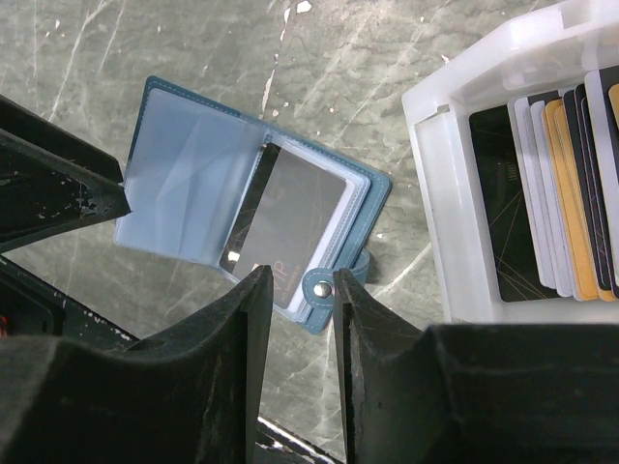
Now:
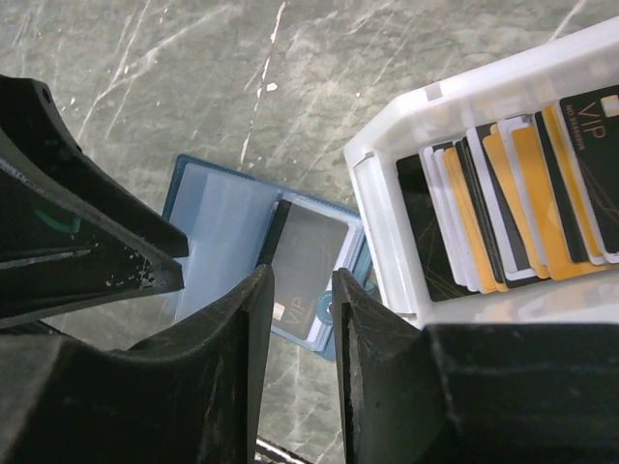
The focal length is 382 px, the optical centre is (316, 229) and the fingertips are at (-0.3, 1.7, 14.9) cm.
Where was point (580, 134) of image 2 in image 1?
out of view
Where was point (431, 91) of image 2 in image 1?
[570, 12]
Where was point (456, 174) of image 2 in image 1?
[561, 138]
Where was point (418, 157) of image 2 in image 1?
[505, 111]
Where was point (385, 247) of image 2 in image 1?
[453, 236]
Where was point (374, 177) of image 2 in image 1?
[447, 140]
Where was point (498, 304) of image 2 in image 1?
[598, 315]
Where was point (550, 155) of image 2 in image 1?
out of view
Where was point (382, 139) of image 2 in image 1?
[465, 87]
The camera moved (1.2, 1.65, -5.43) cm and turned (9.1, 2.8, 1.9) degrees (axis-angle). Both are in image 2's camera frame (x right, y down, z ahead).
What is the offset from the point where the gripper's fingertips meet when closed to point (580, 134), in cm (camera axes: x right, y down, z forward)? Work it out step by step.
Same point in image 1: out of view, so can't triangulate
Estimated depth ≈ 20.0 cm
Right of the camera ≈ 14.0 cm
Down from the camera ≈ -5.0 cm
From the fingertips = (right, down, depth) - fingertips = (14.0, -5.0, 20.0) - (-0.3, 1.7, 14.9) = (14.3, -6.7, 5.1) cm
Between the fingers? no
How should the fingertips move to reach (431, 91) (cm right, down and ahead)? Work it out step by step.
Same point in image 1: (570, 12)
Lens distortion: small
Without the rotation = (570, 12) rotated by (-9.1, -2.8, -1.9) degrees = (521, 84)
Disparity in x = 521 - 431 = 90 px
Pixels from centre = 521 - 316 = 205 px
Depth = (focal length * move right - pixels from centre * move ahead) / disparity = (382 * 1.2 - 205 * (-5.43)) / 90 = (458.4 - (-1113.15)) / 90 = 1571.55 / 90 = 17.5 cm
Right of the camera = (x - centre x) * depth / focal length = (431 - 316) * 17.5 / 382 = 5.3 cm
Down from the camera = (y - centre y) * depth / focal length = (91 - 229) * 17.5 / 382 = -6.3 cm
From the fingertips = (right, down, depth) - fingertips = (5.3, -6.3, 17.5) - (-0.3, 1.7, 14.9) = (5.6, -8.0, 2.6) cm
Between the fingers? no
